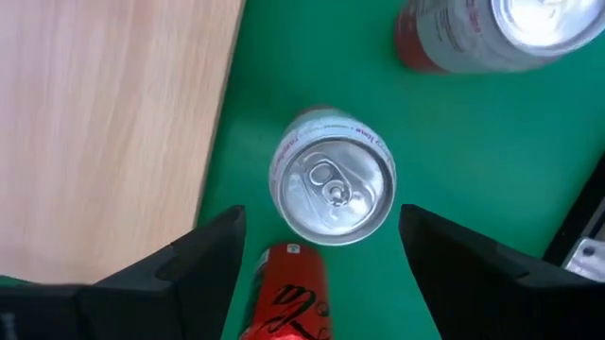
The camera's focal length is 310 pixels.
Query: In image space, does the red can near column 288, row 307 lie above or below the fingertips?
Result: In the photo, the red can near column 288, row 307 is below the fingertips.
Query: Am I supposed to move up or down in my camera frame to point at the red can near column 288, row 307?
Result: Down.
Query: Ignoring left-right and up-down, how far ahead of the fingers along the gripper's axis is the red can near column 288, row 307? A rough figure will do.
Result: That'd be 62 mm.
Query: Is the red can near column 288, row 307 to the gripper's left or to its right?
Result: Left for the red can near column 288, row 307.
